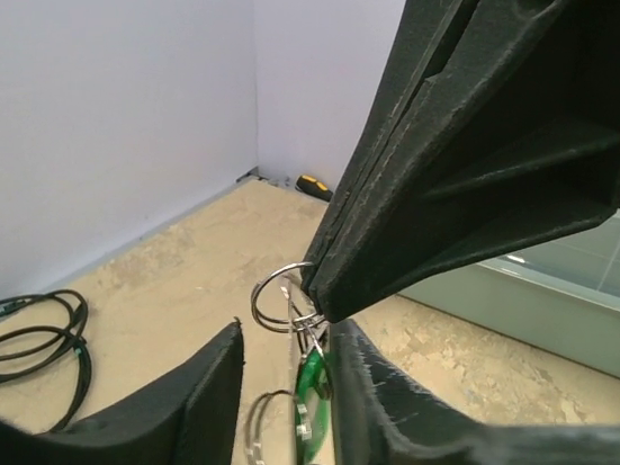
What's the z-distance of point [96, 265] from the camera?
(A) 101 centimetres
(B) 68 centimetres
(B)

What's the camera's distance to point [159, 348]?
(A) 111 centimetres
(B) 226 centimetres
(C) 55 centimetres
(C)

In terms of depth, which comes first from the camera: point [314, 15] or point [505, 20]?
(A) point [505, 20]
(B) point [314, 15]
(A)

depth of point [547, 244]
(A) 18 centimetres
(B) 30 centimetres
(C) 80 centimetres
(D) 49 centimetres
(D)

What's the distance from my viewpoint to point [445, 153]?
(A) 22 centimetres
(B) 10 centimetres
(C) 45 centimetres
(B)

Tell me how far into the scene point [296, 197] sits, measured from the camera.
(A) 85 centimetres
(B) 186 centimetres
(A)

